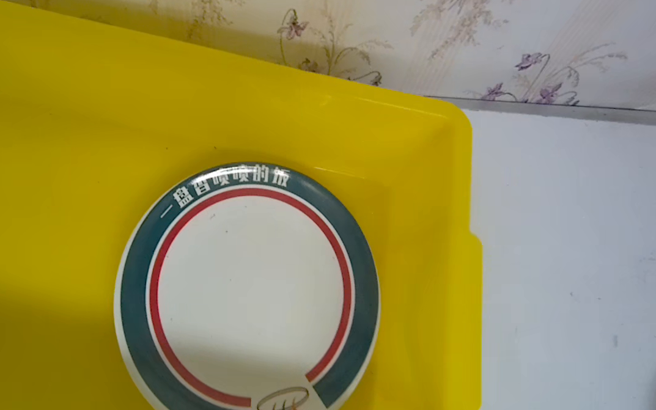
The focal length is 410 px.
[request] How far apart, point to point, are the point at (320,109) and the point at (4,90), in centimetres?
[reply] Looks like 24.0 centimetres.
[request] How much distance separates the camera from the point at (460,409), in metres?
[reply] It's 0.207 metres away.
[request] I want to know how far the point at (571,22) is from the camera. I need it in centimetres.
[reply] The camera is 37.3 centimetres from the point at (571,22).
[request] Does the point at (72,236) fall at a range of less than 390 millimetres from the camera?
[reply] Yep.
